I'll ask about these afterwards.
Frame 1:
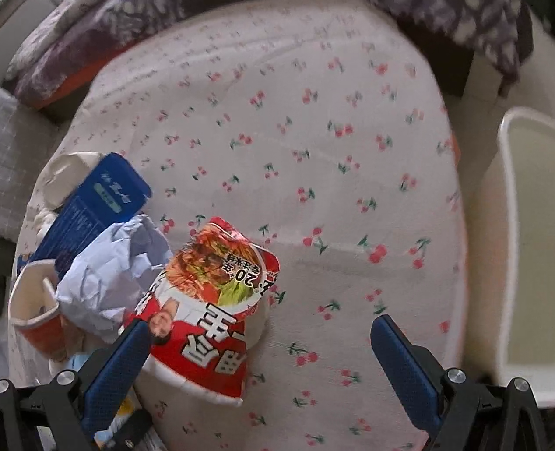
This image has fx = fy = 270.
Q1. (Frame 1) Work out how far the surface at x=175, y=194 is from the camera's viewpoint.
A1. about 217mm

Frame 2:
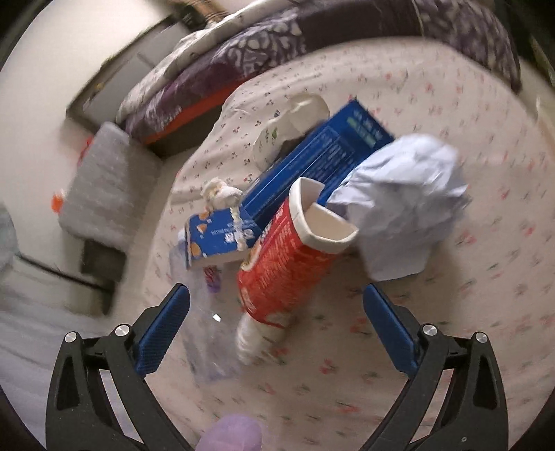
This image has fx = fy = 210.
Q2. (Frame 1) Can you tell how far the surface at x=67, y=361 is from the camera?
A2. about 176mm

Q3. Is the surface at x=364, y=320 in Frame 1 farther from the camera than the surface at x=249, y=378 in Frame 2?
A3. no

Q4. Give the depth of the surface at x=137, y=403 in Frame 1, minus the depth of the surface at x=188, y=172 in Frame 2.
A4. -200mm

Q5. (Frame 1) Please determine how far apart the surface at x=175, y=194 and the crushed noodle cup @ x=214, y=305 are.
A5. about 130mm

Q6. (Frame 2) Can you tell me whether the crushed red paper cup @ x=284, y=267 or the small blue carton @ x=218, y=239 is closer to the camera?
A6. the crushed red paper cup

